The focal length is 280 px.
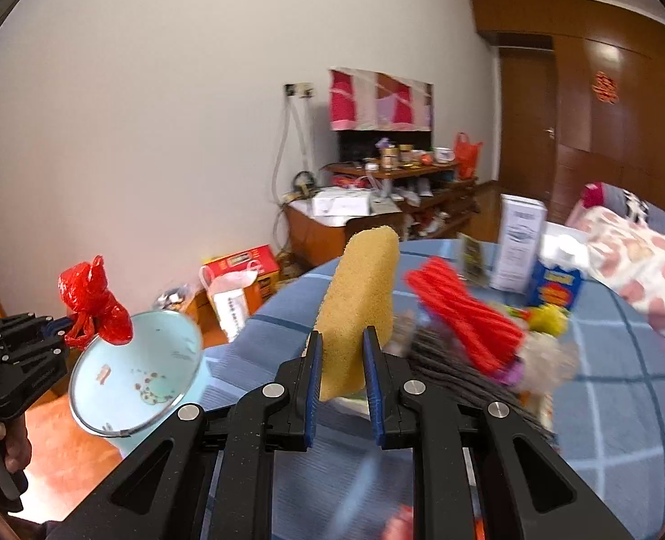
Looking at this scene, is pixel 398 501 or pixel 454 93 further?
pixel 454 93

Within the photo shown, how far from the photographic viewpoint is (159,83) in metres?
0.871

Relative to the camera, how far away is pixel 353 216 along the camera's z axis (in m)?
1.178

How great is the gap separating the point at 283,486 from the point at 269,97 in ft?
5.053

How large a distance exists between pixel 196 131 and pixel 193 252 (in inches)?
23.89

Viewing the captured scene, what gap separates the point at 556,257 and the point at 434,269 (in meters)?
0.199

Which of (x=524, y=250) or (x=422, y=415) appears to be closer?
(x=422, y=415)

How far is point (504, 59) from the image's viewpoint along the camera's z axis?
7.952 ft

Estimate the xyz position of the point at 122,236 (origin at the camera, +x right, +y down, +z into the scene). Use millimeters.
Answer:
(-984, -154, 1031)

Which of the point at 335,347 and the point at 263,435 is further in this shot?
the point at 335,347

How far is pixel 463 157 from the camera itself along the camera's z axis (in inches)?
67.50

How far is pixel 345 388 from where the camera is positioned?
122 millimetres

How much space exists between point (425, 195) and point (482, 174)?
2210 millimetres

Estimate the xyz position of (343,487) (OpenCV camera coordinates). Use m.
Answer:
(0.007, 0.156, 0.155)

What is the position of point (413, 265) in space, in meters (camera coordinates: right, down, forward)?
(0.123, -0.006, 0.411)

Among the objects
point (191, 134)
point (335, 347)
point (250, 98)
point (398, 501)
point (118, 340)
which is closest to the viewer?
point (335, 347)

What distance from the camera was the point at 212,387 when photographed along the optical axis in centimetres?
23.5

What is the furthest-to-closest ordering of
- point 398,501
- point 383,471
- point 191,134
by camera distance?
point 191,134 → point 383,471 → point 398,501

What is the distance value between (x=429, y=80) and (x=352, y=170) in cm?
141.5

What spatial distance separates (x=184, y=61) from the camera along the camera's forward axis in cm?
89.0

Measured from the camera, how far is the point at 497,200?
9.111 ft

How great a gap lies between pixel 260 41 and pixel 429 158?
1188mm

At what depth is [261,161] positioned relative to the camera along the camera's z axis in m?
1.354
